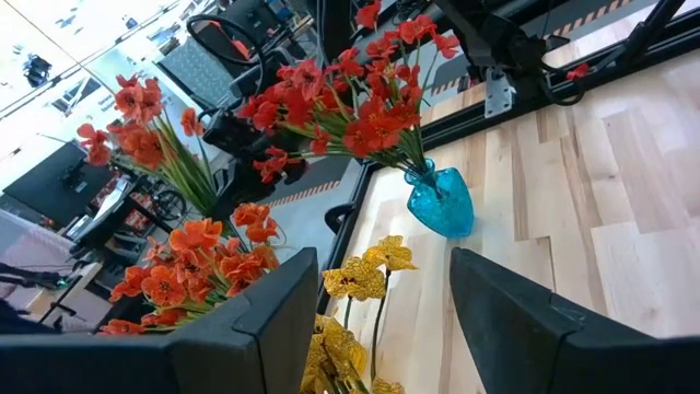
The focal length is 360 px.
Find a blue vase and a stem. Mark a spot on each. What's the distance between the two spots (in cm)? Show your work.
Blue vase: pixel (441, 207), depth ≈ 49.5 cm
Stem: pixel (373, 367), depth ≈ 47.2 cm
Difference in the image plane ≈ 23.4 cm
Depth difference = 49.5 - 47.2 = 2.3 cm
Distance = sqrt(difference in the image plane^2 + depth difference^2) = sqrt(23.4^2 + 2.3^2) = 23.5 cm
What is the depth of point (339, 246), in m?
0.69
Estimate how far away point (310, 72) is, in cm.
36.9
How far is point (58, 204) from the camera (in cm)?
265.5
